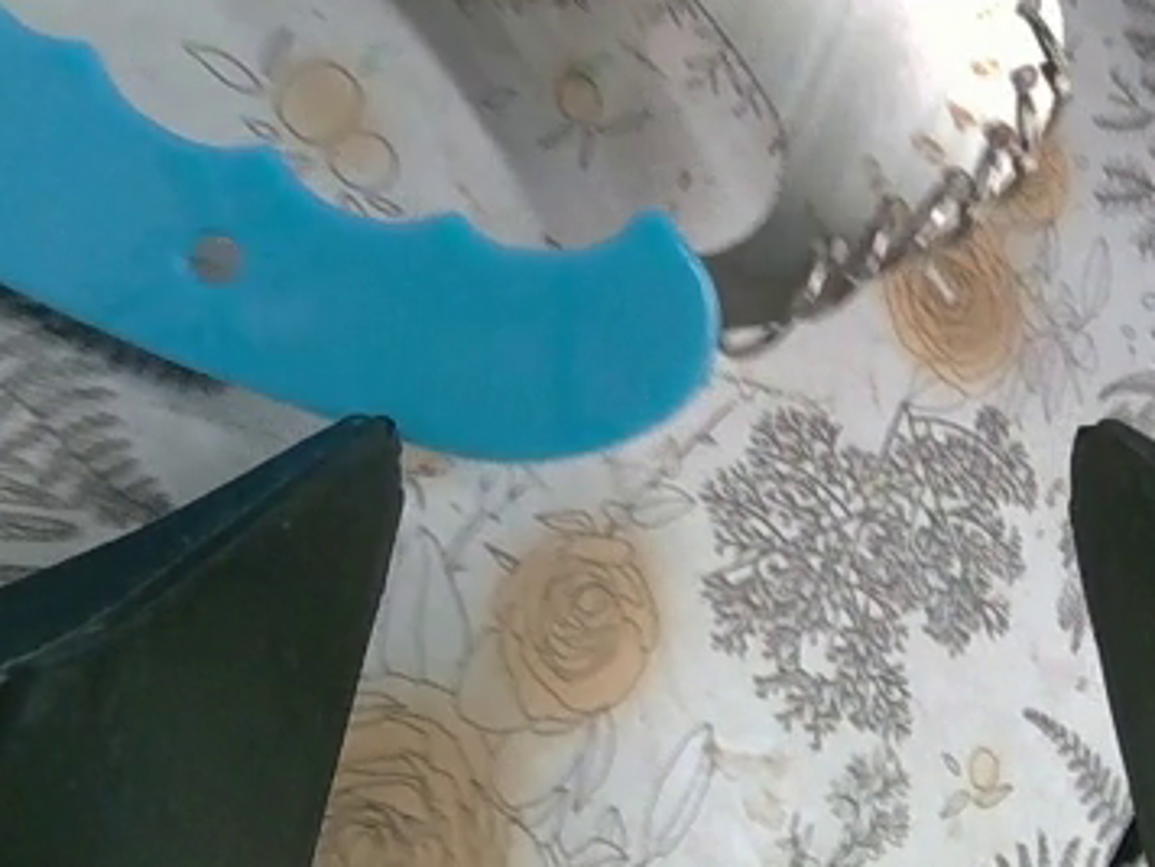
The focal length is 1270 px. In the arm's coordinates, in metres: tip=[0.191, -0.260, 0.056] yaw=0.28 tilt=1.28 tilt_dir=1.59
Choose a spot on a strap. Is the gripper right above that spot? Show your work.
Strap: at (199, 271)
Where the gripper would land: (530, 487)
Error right in the image: about -0.053 m
Error up in the image: about 0.017 m
Image right, in the arm's axes = (cos(yaw), sin(yaw)) = (cos(0.28), sin(0.28)) = (0.961, 0.276)
Image up, in the arm's axes = (-sin(yaw), cos(yaw)) = (-0.276, 0.961)
Move = error right * image right + error up * image up = -0.053 * (0.961, 0.276) + 0.017 * (-0.276, 0.961) = (-0.056, 0.002) m
New position = tip + move = (0.191, -0.260) + (-0.056, 0.002) = (0.135, -0.258) m
Length of the move = sqrt((-0.056)^2 + 0.002^2) = 0.056 m
Lined up (within 0.02 m)? 0.056 >= 0.02, so no
